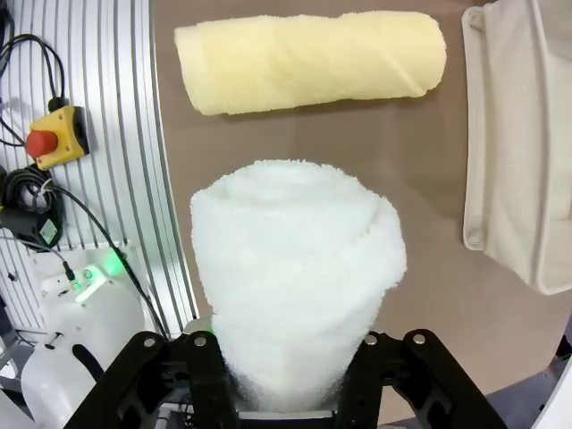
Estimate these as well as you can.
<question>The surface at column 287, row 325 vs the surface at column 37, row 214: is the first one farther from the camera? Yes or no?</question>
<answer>No.</answer>
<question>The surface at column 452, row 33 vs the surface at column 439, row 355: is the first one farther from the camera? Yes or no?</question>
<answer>Yes.</answer>
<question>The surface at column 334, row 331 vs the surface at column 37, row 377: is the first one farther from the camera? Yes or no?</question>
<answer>No.</answer>
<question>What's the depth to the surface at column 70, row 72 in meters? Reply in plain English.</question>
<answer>0.391 metres, roughly.</answer>
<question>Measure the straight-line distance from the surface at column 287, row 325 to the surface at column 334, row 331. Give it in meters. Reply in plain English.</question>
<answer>They're about 0.014 metres apart.</answer>
